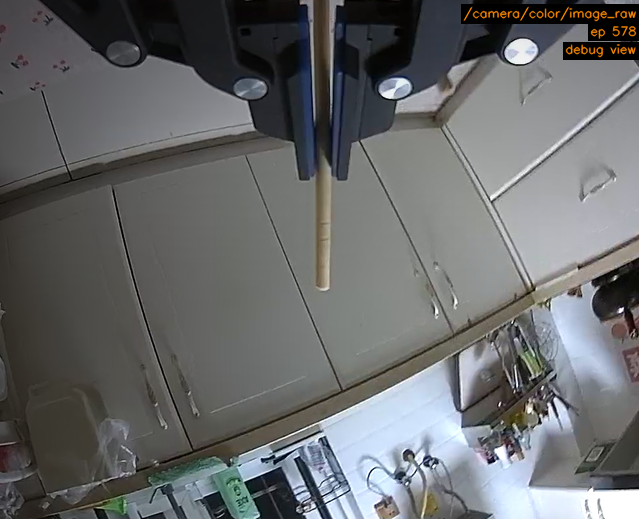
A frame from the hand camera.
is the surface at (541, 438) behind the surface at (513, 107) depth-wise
Yes.
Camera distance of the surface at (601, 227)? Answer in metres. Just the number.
0.931
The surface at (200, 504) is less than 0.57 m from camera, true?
No.
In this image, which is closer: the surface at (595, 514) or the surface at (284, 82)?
surface at (284, 82)
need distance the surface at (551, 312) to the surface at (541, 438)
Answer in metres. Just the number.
0.635
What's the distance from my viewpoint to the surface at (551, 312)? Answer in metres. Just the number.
1.733
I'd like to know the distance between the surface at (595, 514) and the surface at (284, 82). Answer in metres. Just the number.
1.994
